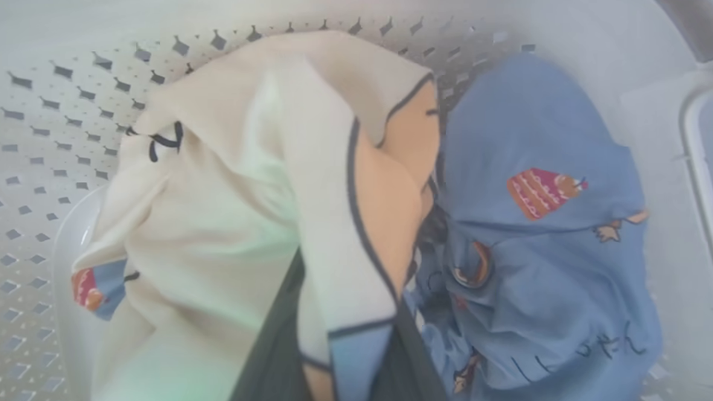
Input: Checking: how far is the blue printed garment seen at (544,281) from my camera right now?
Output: 5.5 in
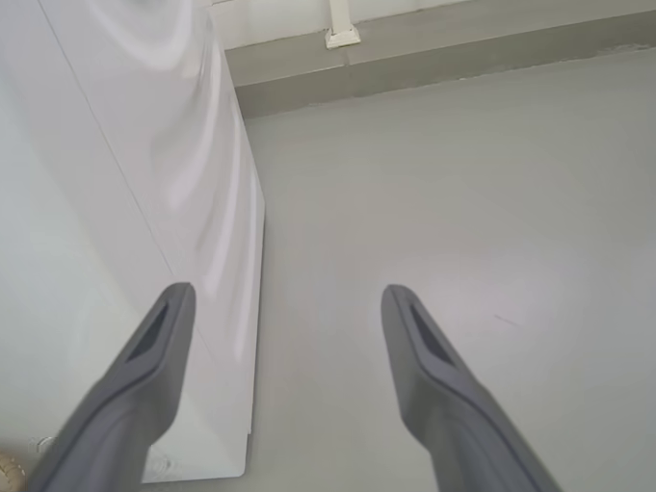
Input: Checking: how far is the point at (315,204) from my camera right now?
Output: 29.8 in
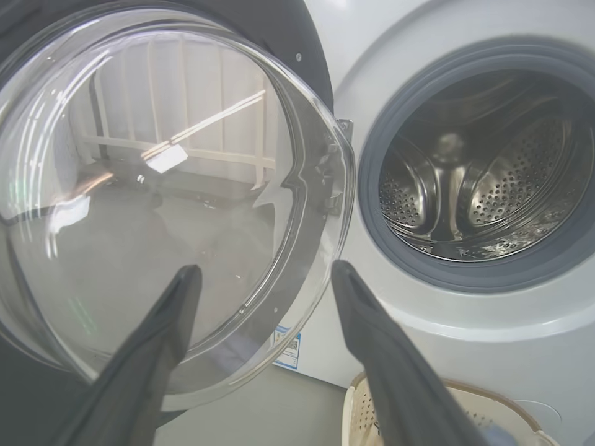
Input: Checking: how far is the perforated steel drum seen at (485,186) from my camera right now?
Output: 29.2 in
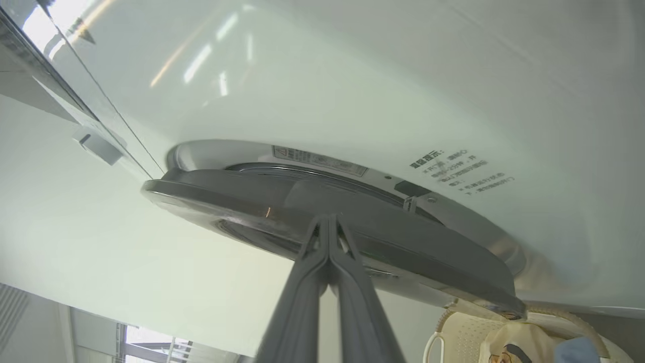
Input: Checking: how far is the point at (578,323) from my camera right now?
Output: 12.6 in
